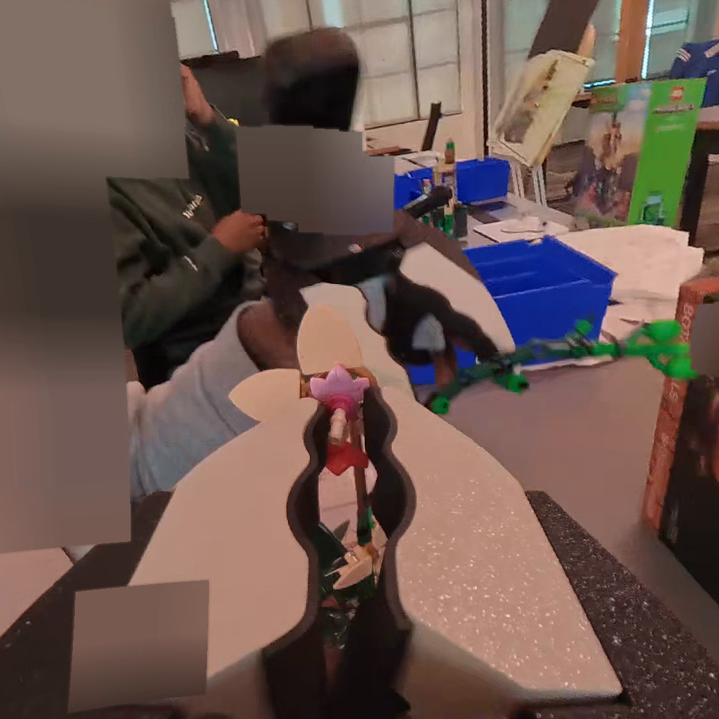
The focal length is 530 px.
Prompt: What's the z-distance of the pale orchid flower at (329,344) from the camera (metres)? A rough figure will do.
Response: 0.14 metres

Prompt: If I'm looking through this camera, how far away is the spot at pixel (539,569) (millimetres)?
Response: 75 millimetres

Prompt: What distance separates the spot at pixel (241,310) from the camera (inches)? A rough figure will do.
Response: 14 inches

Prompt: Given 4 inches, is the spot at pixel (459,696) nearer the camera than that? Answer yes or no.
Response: yes

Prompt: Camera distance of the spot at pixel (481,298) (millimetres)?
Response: 262 millimetres

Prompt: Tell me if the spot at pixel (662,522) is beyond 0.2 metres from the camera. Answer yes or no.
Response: yes

